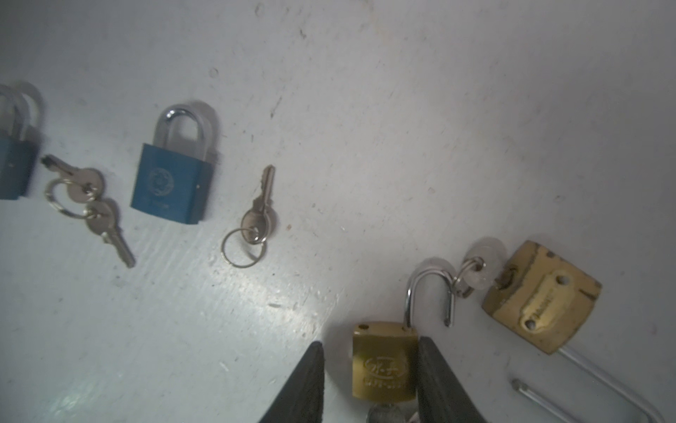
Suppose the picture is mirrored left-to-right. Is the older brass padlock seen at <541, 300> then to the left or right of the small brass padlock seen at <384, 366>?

Left

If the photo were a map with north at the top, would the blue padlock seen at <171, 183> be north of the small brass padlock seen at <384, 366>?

Yes

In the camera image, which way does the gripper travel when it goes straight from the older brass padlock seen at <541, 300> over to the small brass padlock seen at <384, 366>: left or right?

Left

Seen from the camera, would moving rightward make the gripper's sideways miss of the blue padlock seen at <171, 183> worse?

Yes

